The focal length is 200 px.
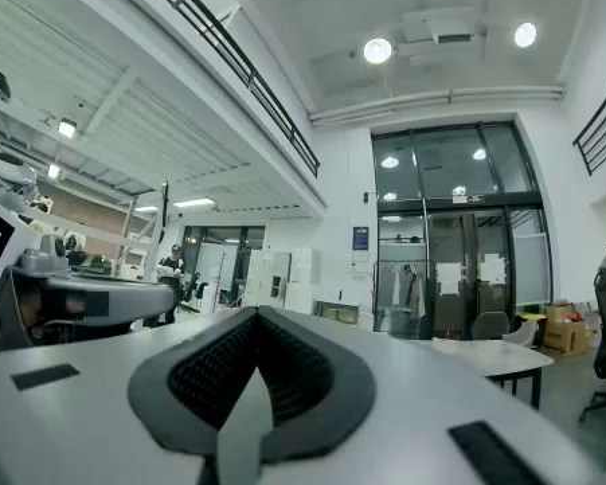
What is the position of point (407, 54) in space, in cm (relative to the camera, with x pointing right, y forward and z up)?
(216.4, 273.3, 333.0)

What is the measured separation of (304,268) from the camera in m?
3.722

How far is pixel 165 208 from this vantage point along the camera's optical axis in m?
1.143

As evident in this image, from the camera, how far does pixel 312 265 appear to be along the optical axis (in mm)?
3718

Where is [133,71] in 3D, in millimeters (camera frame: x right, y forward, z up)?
(-1269, 882, 1310)

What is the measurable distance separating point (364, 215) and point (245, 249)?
2983mm

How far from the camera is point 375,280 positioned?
3.619 m

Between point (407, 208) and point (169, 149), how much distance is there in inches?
165.66

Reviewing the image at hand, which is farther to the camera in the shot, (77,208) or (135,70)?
(77,208)

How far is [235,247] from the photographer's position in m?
5.127

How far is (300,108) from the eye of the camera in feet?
12.757

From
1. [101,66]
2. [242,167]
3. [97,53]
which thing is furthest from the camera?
[242,167]

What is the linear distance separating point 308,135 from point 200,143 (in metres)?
2.738

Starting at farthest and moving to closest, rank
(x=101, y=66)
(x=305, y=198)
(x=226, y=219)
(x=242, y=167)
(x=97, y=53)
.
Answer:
(x=226, y=219) → (x=305, y=198) → (x=242, y=167) → (x=101, y=66) → (x=97, y=53)

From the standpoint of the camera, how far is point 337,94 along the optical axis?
4.502 m

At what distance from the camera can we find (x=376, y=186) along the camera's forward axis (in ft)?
13.445

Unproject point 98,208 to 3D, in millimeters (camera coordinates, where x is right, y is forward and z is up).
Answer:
(-5697, 3913, 751)

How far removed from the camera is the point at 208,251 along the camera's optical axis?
5.346 metres

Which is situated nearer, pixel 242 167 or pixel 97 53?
pixel 97 53

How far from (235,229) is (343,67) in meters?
4.870

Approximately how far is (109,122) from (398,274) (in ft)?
15.723

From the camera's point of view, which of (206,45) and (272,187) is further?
(272,187)

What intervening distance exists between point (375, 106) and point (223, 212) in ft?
14.760
